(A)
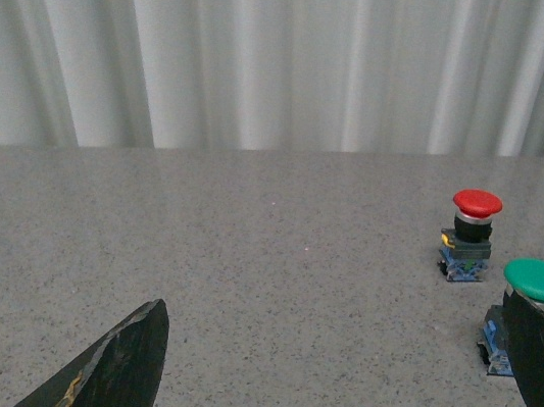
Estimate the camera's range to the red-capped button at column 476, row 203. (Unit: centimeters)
32.3
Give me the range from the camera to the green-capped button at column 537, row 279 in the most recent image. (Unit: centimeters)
23.3
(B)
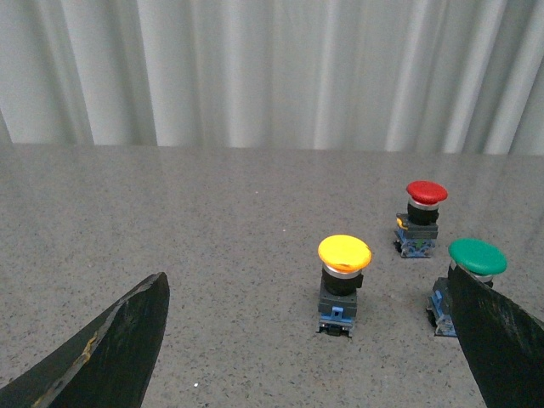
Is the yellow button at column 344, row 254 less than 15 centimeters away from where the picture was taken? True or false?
false
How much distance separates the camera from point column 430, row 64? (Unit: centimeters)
59.4
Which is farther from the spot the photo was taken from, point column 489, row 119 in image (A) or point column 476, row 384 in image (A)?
point column 489, row 119 in image (A)
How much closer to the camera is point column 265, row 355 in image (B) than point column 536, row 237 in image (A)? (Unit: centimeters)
16.3
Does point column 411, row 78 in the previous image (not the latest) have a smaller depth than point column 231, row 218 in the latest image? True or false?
false
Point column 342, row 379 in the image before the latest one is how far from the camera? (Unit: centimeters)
26.2
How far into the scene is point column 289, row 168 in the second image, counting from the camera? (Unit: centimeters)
57.4
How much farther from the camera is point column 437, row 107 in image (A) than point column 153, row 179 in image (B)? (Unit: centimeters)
8.9
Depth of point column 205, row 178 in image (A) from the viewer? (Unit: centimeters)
57.0
